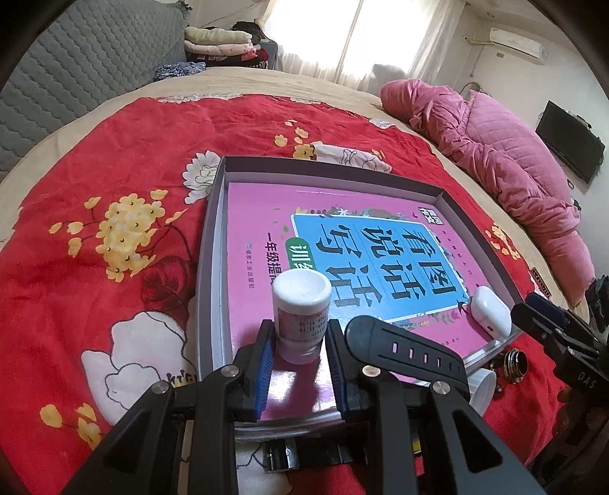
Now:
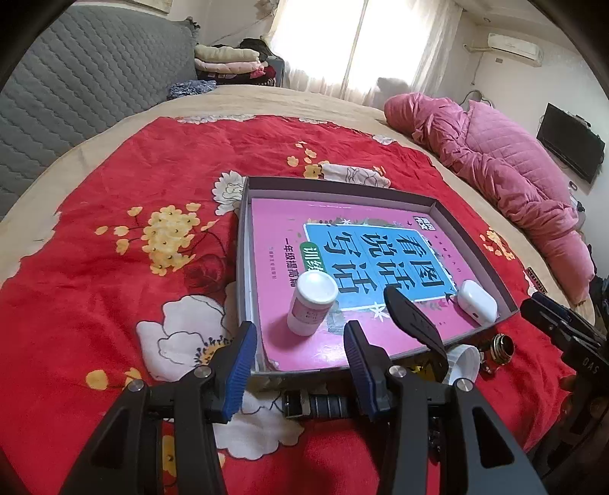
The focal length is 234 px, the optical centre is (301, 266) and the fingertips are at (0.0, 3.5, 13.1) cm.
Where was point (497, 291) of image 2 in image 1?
[511, 298]
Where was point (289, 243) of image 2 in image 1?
[272, 239]
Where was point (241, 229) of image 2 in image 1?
[209, 221]
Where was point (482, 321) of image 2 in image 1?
[497, 335]
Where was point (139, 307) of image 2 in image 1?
[86, 329]
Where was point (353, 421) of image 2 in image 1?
[350, 468]
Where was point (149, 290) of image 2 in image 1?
[99, 305]
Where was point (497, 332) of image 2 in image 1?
[511, 346]
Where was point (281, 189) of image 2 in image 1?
[266, 171]
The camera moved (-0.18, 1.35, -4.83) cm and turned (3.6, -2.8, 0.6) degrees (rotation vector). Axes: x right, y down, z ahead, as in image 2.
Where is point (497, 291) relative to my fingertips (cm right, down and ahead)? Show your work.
Match in image 1: (511, 298)
Lens distortion: too large to triangulate
Depth by eye ≈ 22.0 cm
Right of the camera ≈ 25.0 cm
Down from the camera ≈ 3.2 cm
From the fingertips = (right, down, depth) - fingertips = (25.0, 3.2, 22.0) - (0.0, 3.5, 13.1) = (25.0, -0.3, 8.9) cm
Between the fingers? no
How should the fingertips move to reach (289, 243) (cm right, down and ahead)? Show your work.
Match in image 1: (272, 239)
Lens distortion: small
With the camera's turn undone = (272, 239) rotated by (-3.6, 2.8, -0.6) degrees = (283, 254)
Parallax in y = 254 - 243 = 11 px
Pixels from centre = 254 - 266 = -12 px
Depth = (focal length · move down - pixels from centre · move ahead) / parallax = (234 · 1.35 - (-12) · (-4.83)) / 11 = (315.9 - 57.96) / 11 = 257.94 / 11 = 23.4 cm
Right of the camera = (x - centre x) · depth / focal length = (289 - 301) · 23.4 / 234 = -1.2 cm
Down from the camera = (y - centre y) · depth / focal length = (243 - 266) · 23.4 / 234 = -2.3 cm
From the fingertips = (right, down, depth) - fingertips = (-1.2, -2.3, 23.4) - (0.0, 3.5, 13.1) = (-1.2, -5.8, 10.3) cm
Between the fingers? no
